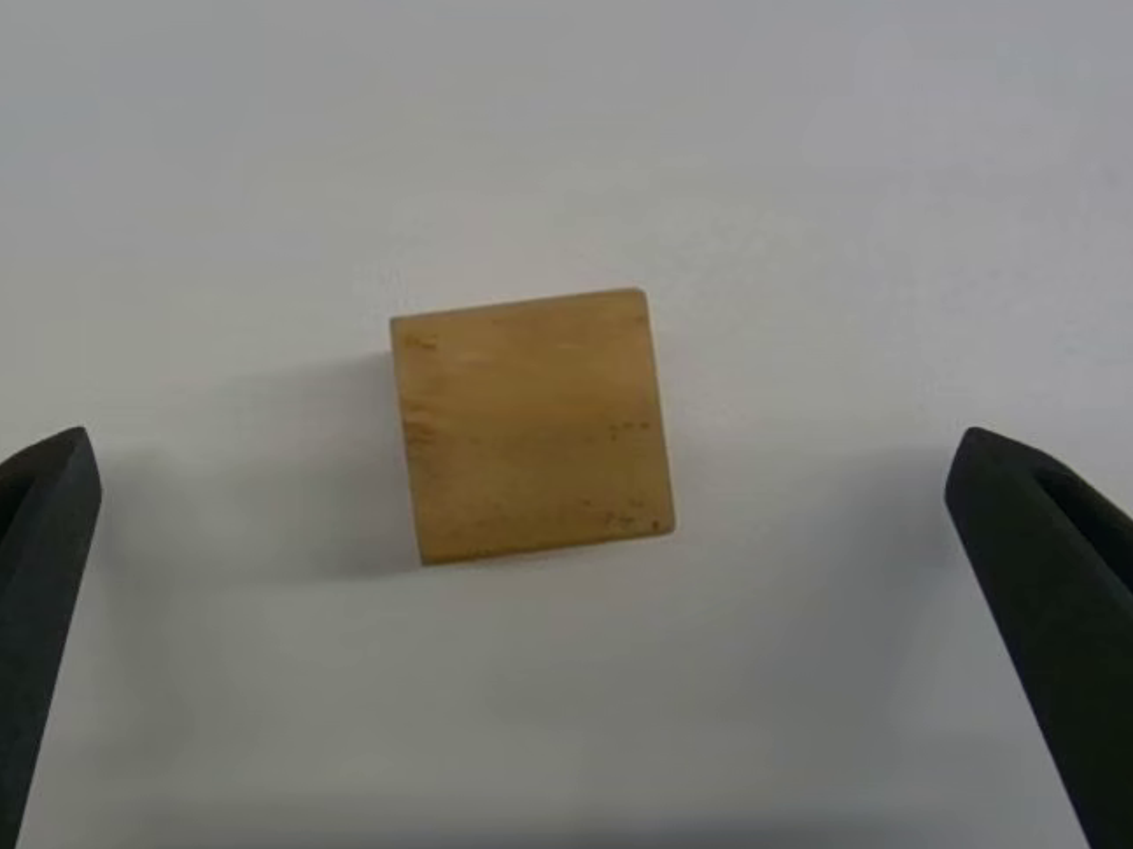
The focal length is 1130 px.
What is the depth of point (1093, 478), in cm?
14.8
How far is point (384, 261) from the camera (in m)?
0.152
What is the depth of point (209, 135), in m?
0.151
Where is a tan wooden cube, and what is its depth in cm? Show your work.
Pixel: (531, 426)
Endpoints: (403, 443), (660, 411)
Span in pixels = √((660 − 403)² + (443 − 411)²) = 259 px
Actual span ≈ 2.8 cm
Depth = focal length × actual span / span in pixels = 1130 × 2.8 / 259 = 12.2 cm
